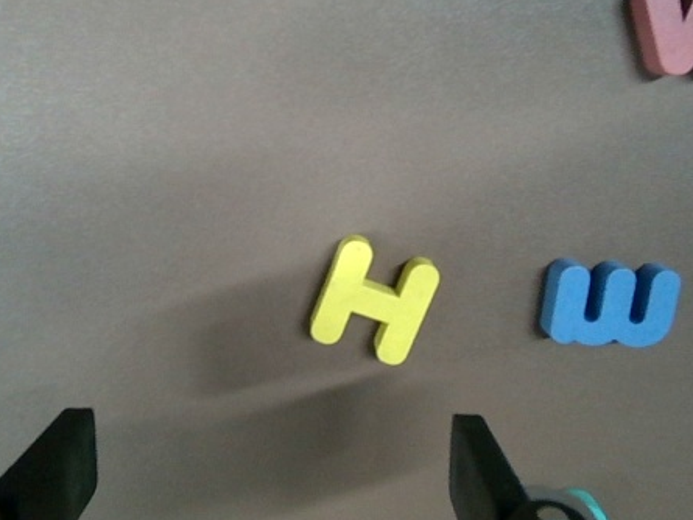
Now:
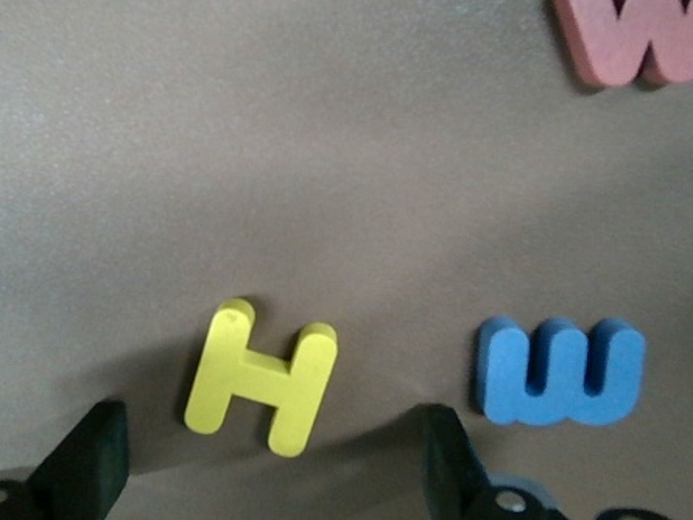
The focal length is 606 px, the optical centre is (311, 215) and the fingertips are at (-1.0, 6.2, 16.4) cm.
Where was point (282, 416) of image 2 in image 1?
[391, 331]
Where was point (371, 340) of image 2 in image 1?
[463, 272]
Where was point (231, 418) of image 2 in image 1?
[349, 331]
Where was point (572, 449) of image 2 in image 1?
[616, 367]
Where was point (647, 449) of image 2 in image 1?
[672, 370]
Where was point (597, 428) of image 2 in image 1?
[637, 350]
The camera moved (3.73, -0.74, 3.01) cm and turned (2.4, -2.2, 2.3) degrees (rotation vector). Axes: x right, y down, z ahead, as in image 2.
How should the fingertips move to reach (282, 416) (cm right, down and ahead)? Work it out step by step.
In image 1: (391, 331)
Lens distortion: small
Corrected for the turn = (391, 331) rotated by (-2.4, 2.2, -2.3) degrees = (421, 354)
Disparity in x = 421 - 282 = 139 px
Pixels from centre = 421 - 311 = 110 px
Depth = (focal length * move right - pixels from centre * move ahead) / disparity = (606 * 3.73 - 110 * 3.01) / 139 = (2260.38 - 331.1) / 139 = 1929.28 / 139 = 13.9 cm
Right of the camera = (x - centre x) * depth / focal length = (282 - 311) * 13.9 / 606 = -0.7 cm
Down from the camera = (y - centre y) * depth / focal length = (416 - 215) * 13.9 / 606 = 4.6 cm
Offset = (right, down, depth) - fingertips = (-0.7, 4.6, 13.9) - (-1.0, 6.2, 16.4) = (0.3, -1.6, -2.5) cm
Between the fingers? maybe
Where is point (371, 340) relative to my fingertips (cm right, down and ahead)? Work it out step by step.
In image 1: (463, 272)
Lens distortion: small
Corrected for the turn = (463, 272) rotated by (-2.4, 2.2, -2.3) degrees = (491, 292)
Disparity in x = 491 - 371 = 120 px
Pixels from centre = 491 - 311 = 180 px
Depth = (focal length * move right - pixels from centre * move ahead) / disparity = (606 * 3.73 - 180 * 3.01) / 120 = (2260.38 - 541.8) / 120 = 1718.58 / 120 = 14.3 cm
Right of the camera = (x - centre x) * depth / focal length = (371 - 311) * 14.3 / 606 = 1.4 cm
Down from the camera = (y - centre y) * depth / focal length = (340 - 215) * 14.3 / 606 = 2.9 cm
Offset = (right, down, depth) - fingertips = (1.4, 2.9, 14.3) - (-1.0, 6.2, 16.4) = (2.4, -3.3, -2.1) cm
Between the fingers? no
